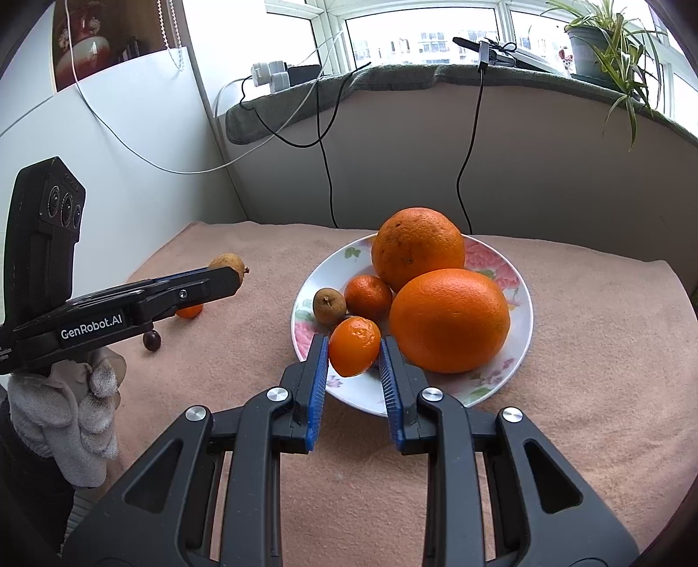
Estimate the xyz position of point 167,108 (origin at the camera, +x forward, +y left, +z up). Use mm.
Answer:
(354, 356, 323)

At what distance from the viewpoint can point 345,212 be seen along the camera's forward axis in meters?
0.482

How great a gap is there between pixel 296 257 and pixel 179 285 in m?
0.190

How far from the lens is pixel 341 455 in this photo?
139 millimetres

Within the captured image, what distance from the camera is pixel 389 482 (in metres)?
0.120

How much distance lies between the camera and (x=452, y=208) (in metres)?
0.397

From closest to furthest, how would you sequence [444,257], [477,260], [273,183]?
[444,257] → [477,260] → [273,183]

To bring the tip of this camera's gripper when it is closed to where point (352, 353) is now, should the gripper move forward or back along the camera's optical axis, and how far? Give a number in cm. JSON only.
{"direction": "back", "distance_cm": 1.8}

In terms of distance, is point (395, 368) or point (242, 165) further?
point (242, 165)

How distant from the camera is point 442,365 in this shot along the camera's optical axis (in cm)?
14.1

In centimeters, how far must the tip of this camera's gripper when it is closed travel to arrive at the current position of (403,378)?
4.6

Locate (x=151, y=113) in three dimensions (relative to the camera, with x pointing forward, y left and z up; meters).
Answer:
(0.326, 0.371, 0.301)

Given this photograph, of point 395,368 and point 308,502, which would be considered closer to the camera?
point 395,368

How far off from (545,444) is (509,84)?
0.393 m

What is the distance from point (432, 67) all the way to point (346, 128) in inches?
6.56

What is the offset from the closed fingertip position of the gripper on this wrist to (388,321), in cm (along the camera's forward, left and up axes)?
(7.5, -2.8, 0.1)

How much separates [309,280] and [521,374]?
183 millimetres

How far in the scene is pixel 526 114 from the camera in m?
0.260

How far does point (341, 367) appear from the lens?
0.114m

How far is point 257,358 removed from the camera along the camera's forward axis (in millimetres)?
212

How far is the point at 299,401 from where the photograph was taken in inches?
2.91

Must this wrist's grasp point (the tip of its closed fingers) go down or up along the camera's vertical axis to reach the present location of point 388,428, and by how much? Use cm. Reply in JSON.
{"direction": "down", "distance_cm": 6.0}

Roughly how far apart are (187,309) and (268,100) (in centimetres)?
37.7

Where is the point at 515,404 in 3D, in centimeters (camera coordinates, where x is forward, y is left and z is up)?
(13.7, -10.8, -8.5)

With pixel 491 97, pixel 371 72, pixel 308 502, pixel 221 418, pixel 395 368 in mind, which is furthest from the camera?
pixel 371 72

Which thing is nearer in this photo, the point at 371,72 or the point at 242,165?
the point at 371,72

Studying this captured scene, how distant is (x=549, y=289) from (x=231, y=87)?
68.9 centimetres
